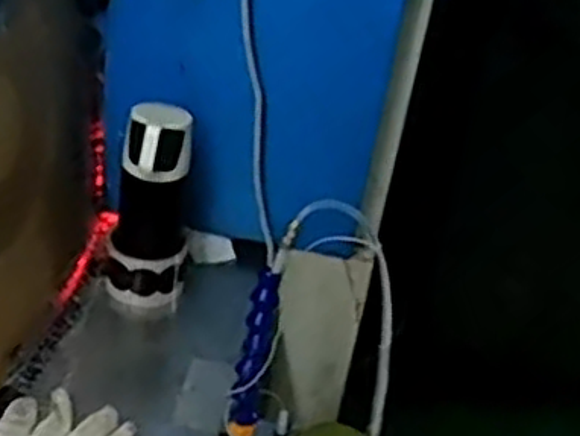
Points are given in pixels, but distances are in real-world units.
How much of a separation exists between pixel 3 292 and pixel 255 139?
0.296m

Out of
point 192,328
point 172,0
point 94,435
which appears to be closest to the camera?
point 94,435

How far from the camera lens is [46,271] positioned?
885 millimetres

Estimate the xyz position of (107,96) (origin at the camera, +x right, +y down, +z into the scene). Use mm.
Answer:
(-187, -124, 943)

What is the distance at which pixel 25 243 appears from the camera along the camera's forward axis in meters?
0.818

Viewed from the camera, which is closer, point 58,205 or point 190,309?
point 58,205

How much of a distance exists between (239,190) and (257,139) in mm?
64

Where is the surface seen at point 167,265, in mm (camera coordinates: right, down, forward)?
(-120, 46, 900)

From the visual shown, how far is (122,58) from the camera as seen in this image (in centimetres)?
92.1

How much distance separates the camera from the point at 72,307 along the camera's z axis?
91.5 centimetres

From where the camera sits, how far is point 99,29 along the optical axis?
2.968 feet

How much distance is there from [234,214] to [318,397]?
25.0 centimetres

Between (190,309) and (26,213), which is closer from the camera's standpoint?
(26,213)

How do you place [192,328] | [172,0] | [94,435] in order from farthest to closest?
[192,328], [172,0], [94,435]

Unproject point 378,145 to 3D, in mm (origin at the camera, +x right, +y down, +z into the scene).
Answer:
(90, -74, 959)

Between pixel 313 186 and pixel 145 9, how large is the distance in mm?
247

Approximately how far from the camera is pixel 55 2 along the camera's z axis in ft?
2.650

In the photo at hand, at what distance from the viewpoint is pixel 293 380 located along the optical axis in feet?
3.544

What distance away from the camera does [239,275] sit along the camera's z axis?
1.001m

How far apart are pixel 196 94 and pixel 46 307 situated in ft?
0.841

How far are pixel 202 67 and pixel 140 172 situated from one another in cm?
14.0

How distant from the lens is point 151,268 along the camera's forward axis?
899 millimetres
